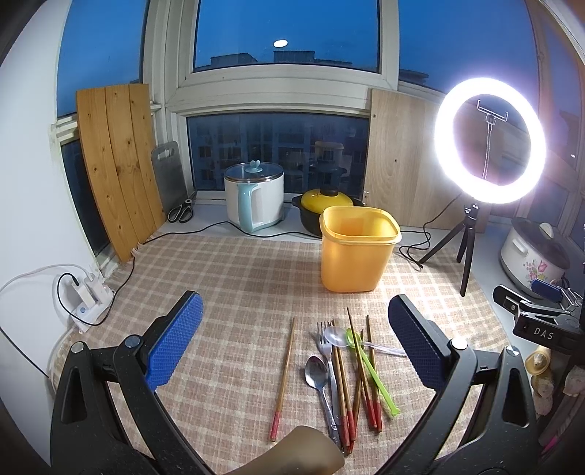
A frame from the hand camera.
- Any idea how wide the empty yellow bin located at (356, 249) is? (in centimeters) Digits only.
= 13.0
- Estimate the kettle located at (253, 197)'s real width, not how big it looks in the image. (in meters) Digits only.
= 0.158
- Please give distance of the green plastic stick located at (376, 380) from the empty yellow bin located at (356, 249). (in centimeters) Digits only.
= 21.7
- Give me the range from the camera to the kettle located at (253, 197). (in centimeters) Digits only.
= 55.5
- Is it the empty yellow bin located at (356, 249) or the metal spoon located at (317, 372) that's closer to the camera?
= metal spoon
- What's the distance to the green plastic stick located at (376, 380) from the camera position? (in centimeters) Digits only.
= 26.4
